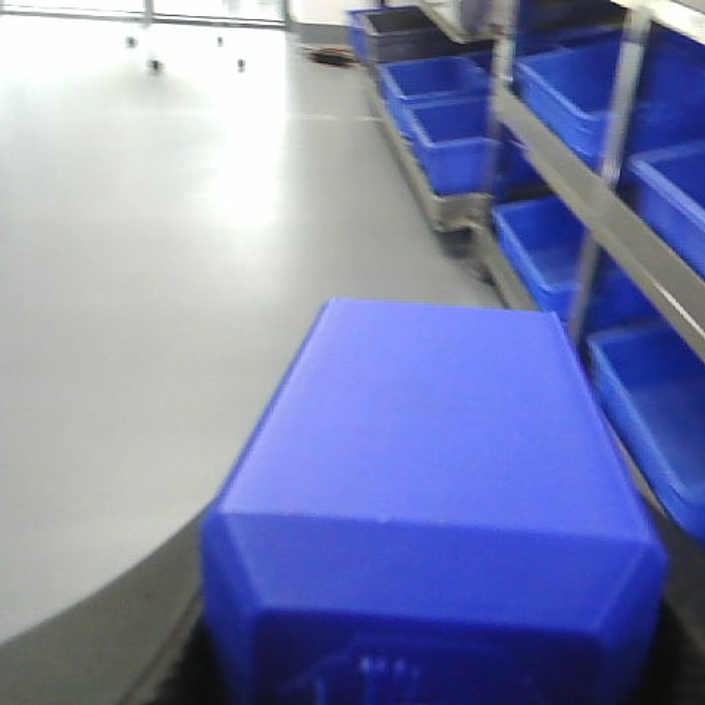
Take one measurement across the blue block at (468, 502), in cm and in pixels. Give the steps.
Physical size: about 4.8 cm
Edges: (213, 502), (639, 502)
Size in pixels = 639 - 213 = 426 px
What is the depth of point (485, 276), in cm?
221.8
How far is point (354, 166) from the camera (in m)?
2.901
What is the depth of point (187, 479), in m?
1.458
